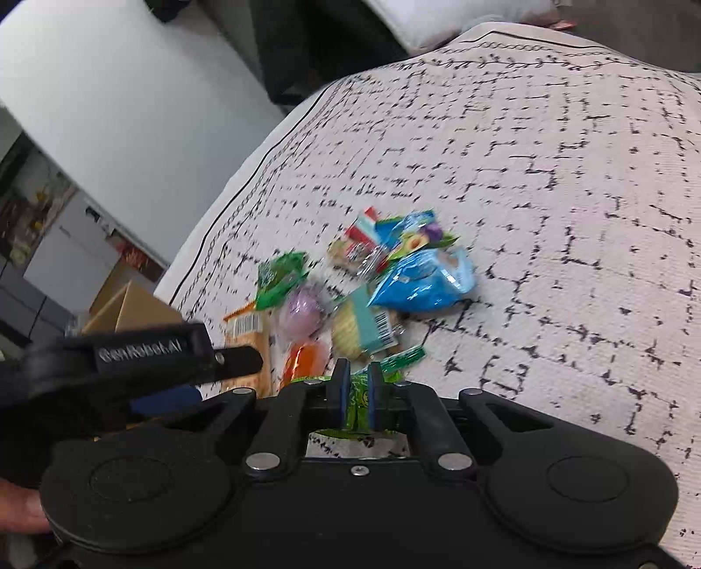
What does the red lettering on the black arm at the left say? The lettering is white, not red, and it says GenRobot.AI.
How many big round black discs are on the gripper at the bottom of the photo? There are two big round black discs on the gripper.
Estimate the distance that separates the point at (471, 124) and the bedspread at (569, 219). 15.4 centimetres
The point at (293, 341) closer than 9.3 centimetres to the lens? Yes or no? no
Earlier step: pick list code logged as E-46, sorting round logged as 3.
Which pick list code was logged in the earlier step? E-46
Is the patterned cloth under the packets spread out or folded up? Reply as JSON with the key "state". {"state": "spread out"}
